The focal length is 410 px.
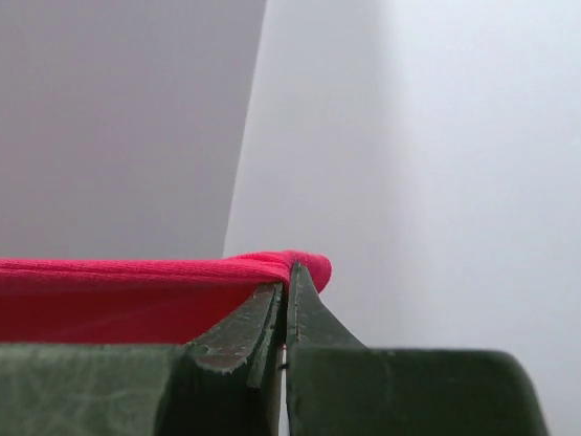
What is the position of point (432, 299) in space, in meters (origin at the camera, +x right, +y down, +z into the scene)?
(0.152, 0.086, 0.431)

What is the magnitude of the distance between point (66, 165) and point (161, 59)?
9.52 inches

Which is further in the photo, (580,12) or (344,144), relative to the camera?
(344,144)

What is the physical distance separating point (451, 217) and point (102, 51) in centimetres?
59.1

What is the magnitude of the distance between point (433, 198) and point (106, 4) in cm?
57.6

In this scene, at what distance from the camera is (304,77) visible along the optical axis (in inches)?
27.36

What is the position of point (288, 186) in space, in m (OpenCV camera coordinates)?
(-0.003, -0.053, 0.684)

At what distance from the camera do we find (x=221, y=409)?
0.164 ft

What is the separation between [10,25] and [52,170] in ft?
0.718

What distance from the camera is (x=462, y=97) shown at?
1.465 ft

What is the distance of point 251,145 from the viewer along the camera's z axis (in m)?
0.806

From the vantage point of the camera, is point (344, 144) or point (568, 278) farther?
point (344, 144)

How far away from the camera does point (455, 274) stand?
16.28 inches

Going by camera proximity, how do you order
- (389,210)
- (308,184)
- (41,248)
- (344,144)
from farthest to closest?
(41,248) > (308,184) > (344,144) > (389,210)

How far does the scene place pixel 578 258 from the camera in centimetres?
33.2

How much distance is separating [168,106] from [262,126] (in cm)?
17.2

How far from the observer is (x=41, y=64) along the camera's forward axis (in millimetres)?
638

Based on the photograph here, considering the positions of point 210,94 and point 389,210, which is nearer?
point 389,210

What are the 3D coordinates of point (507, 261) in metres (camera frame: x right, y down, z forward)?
(0.203, 0.041, 0.376)

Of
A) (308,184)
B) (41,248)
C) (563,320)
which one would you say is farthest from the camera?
(41,248)

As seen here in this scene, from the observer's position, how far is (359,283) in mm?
517

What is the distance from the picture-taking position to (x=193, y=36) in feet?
2.361

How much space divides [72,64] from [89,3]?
0.311 ft
